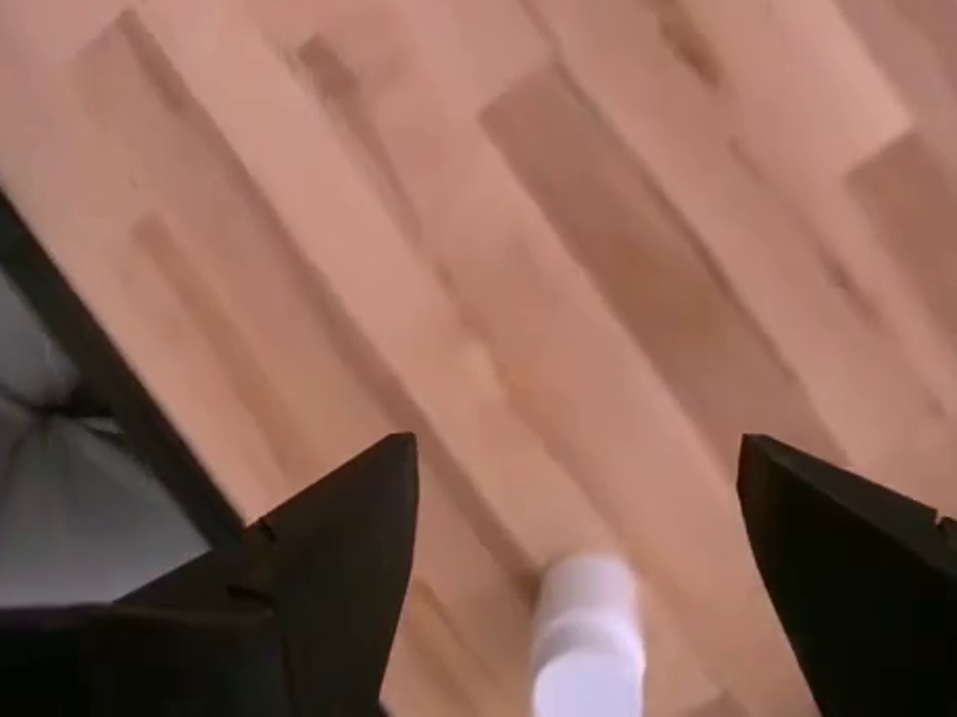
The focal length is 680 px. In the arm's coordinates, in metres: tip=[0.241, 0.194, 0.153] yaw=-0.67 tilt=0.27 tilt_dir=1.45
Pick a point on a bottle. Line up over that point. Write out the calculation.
Bottle: at (589, 632)
Spot straight below the gripper: (610, 342)
Gap right in the image ≈ -0.003 m
Gap up in the image ≈ -0.091 m
Image right, in the arm's axes = (cos(yaw), sin(yaw)) = (cos(-0.67), sin(-0.67)) = (0.784, -0.621)
Image up, in the arm's axes = (-sin(yaw), cos(yaw)) = (0.621, 0.784)
Move = gap right × image right + gap up × image up = -0.003 × (0.784, -0.621) + (-0.091) × (0.621, 0.784) = (-0.059, -0.069) m
Goal = tip + move = (0.241, 0.194) + (-0.059, -0.069) = (0.182, 0.125) m
Distance to move = √((-0.059)² + (-0.069)²) = 0.091 m
Lined up to begin with (within 0.02 m)? 0.091 ≥ 0.02, so no
